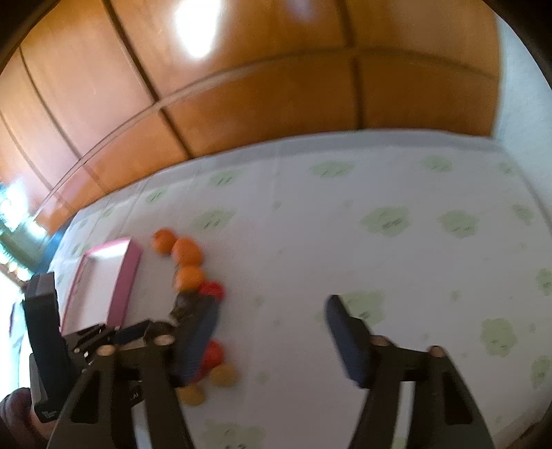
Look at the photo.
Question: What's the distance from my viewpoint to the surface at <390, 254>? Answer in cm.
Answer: About 21 cm.

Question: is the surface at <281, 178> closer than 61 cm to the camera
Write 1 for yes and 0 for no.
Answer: 1

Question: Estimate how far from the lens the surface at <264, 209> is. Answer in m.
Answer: Roughly 0.29 m from the viewpoint.

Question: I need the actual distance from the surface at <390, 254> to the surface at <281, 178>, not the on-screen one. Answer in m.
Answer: It's about 0.20 m.

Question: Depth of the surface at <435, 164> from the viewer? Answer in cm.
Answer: The depth is 26 cm.

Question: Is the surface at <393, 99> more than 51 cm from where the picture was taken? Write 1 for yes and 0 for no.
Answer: 0

